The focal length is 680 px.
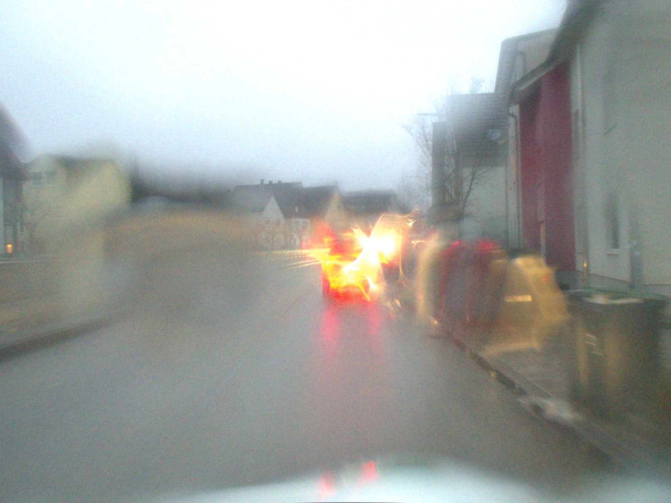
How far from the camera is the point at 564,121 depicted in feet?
69.9

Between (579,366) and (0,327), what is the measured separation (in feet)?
27.3

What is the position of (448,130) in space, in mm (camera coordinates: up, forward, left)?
(2952, 17279, -2902)

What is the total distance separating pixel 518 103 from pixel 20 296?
17767 millimetres

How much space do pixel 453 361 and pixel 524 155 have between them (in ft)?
53.0

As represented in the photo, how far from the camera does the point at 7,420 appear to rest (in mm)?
5915

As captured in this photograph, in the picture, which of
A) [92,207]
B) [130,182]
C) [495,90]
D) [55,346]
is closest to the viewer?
[55,346]

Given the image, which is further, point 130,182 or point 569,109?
point 130,182

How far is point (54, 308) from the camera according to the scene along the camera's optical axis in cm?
1237

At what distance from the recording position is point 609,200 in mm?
16154

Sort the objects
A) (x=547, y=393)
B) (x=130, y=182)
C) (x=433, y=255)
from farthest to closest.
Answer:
1. (x=130, y=182)
2. (x=433, y=255)
3. (x=547, y=393)

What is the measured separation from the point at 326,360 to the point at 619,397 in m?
4.48

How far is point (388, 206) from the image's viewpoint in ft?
145

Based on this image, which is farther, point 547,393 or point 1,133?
point 1,133

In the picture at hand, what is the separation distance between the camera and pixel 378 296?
19977 millimetres

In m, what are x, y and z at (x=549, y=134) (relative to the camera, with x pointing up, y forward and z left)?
(3.56, 21.41, -6.80)

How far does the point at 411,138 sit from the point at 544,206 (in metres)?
6.53

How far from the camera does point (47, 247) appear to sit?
5765 cm

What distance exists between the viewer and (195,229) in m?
61.8

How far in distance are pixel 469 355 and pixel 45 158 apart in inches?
2180

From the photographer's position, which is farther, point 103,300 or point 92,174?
point 92,174

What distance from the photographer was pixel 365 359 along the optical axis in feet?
31.8

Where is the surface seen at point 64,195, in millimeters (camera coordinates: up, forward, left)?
(4542, 57517, 22889)
